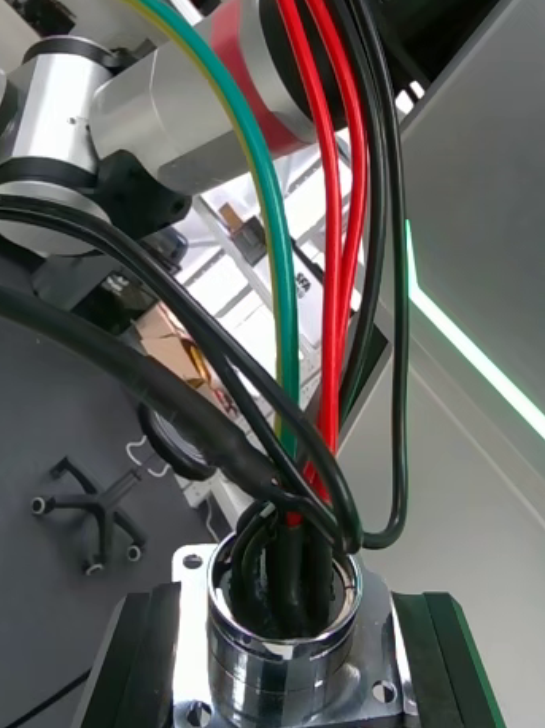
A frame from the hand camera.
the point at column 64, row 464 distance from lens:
204 centimetres
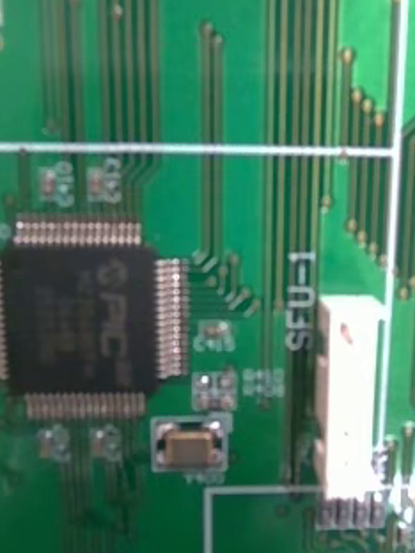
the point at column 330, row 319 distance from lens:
4 centimetres
